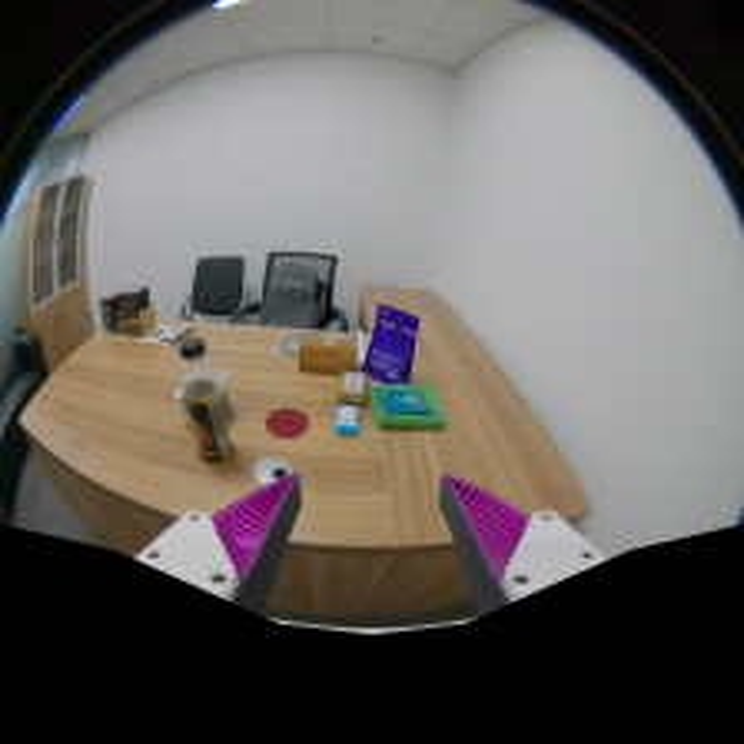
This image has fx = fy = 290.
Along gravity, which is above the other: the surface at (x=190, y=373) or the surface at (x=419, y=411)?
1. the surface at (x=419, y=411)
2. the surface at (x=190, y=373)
2.
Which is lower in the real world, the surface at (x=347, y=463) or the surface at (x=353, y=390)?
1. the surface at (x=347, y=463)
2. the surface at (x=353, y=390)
1.
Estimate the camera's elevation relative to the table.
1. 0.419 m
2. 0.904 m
1.
